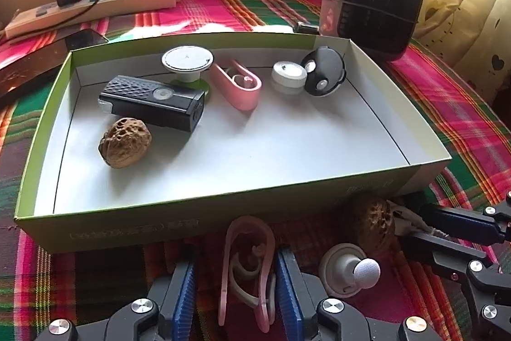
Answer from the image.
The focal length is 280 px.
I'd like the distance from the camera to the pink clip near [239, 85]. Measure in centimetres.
about 19.9 centimetres
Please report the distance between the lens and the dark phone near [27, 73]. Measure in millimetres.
about 195 millimetres
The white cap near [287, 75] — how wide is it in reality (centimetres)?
about 2.5 centimetres
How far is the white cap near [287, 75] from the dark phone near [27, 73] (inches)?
about 9.2 inches
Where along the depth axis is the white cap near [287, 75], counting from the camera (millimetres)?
about 194 millimetres
